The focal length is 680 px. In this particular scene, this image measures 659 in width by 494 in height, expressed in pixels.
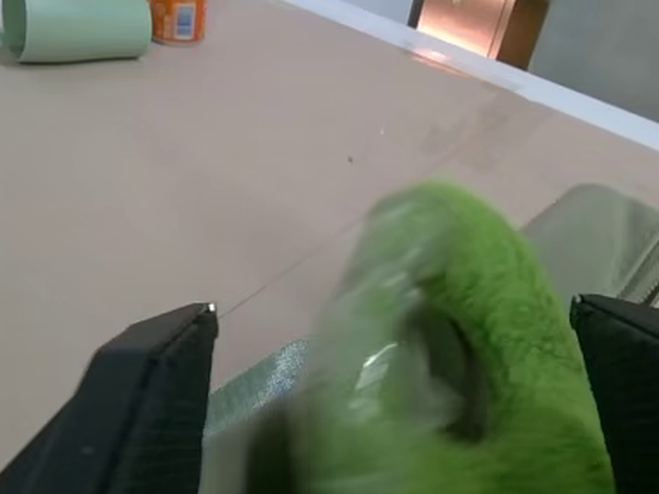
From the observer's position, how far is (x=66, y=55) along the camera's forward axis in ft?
1.87

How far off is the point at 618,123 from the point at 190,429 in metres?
0.76

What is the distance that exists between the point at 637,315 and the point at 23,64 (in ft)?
1.89

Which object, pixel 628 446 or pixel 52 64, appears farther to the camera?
pixel 52 64

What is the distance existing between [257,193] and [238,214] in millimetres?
30

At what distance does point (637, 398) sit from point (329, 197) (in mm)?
391

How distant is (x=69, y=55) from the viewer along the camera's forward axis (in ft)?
1.88

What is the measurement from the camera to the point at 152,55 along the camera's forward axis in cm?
62.9

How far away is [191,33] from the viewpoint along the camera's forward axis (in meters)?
0.66

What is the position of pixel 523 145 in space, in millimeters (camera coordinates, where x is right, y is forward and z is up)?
(179, 629, 94)

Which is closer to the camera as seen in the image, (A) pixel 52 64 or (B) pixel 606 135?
(A) pixel 52 64

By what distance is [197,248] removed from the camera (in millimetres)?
391

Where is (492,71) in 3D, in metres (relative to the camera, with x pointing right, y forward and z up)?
(0.191, 0.803, 0.205)

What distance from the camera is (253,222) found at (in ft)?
1.39

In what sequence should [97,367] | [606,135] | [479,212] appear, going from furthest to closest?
[606,135]
[479,212]
[97,367]

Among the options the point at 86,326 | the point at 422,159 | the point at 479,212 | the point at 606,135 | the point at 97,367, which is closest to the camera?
the point at 97,367

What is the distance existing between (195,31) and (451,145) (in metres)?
0.27

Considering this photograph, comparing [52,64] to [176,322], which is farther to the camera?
[52,64]

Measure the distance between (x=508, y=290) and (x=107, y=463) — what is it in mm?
84

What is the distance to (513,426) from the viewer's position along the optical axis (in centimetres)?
11.2

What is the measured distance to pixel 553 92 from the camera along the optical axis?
788 mm

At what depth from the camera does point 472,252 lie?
0.434 ft

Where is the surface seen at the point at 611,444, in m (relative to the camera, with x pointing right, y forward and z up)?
(0.039, 0.091, -0.027)
